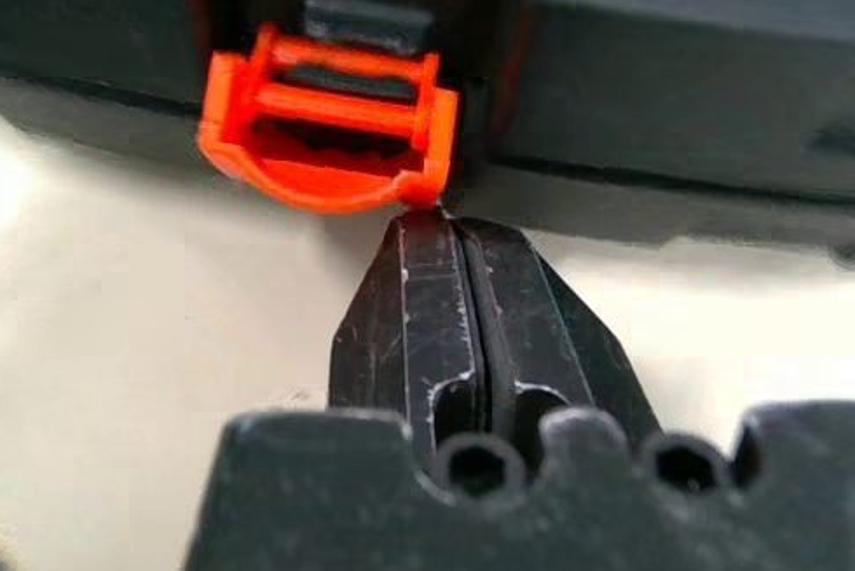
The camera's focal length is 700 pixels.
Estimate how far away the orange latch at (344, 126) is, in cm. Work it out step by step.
True size ≈ 2.5 cm
Endpoints: (205, 103), (453, 145)
Size in the image = sqrt((453 - 205)^2 + (145 - 103)^2) = 252 px
Depth = focal length * true size / size in the image = 700 * 2.5 / 252 = 6.9 cm
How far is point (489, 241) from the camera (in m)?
0.09
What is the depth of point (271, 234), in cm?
11.8
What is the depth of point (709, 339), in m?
0.12
